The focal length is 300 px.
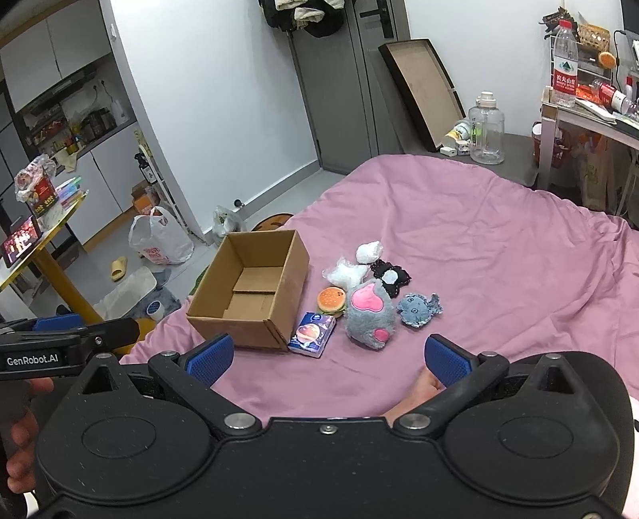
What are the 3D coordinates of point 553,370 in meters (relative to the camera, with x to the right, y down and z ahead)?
(0.069, 0.033, 0.068)

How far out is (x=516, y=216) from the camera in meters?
0.54

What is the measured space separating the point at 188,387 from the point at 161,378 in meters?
0.01

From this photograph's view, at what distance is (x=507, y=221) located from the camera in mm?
542

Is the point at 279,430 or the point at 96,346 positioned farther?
the point at 96,346

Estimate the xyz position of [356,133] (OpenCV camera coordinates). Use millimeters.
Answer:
(150, -725, 1562)

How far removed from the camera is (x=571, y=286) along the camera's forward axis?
388 millimetres

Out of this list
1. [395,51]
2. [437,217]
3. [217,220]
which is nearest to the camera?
[437,217]

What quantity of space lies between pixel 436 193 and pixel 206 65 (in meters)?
1.25

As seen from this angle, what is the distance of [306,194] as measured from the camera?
1744mm

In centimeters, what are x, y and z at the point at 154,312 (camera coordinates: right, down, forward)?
(-78.9, 22.6, 116.9)

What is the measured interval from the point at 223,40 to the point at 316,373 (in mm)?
1531

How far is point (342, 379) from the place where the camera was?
401 millimetres

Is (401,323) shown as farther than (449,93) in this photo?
No

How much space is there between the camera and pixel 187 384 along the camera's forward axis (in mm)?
68

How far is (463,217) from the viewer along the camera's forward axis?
1.922 feet

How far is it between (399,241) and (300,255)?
0.659 feet

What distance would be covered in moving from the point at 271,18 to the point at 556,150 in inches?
53.93

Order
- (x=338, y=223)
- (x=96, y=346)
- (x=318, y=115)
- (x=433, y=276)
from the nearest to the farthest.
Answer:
(x=96, y=346), (x=433, y=276), (x=338, y=223), (x=318, y=115)

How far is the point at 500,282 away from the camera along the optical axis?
440 mm

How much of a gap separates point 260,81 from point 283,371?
4.980 feet

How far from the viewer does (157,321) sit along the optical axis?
117.7cm

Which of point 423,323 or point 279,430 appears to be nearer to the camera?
point 279,430
